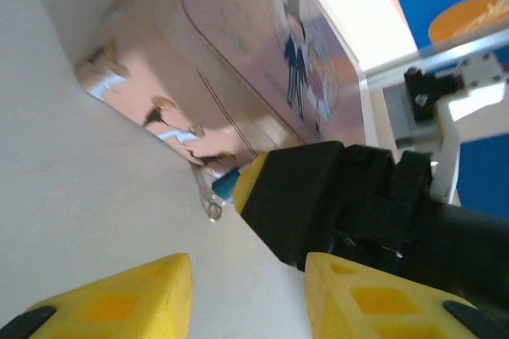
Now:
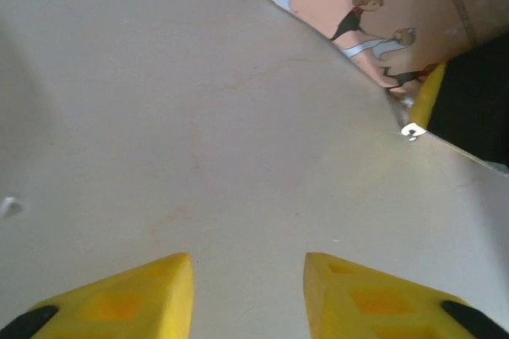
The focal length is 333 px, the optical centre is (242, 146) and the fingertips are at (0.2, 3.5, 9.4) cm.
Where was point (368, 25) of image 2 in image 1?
[168, 119]
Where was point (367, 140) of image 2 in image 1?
[182, 209]
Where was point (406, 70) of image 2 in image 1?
[204, 154]
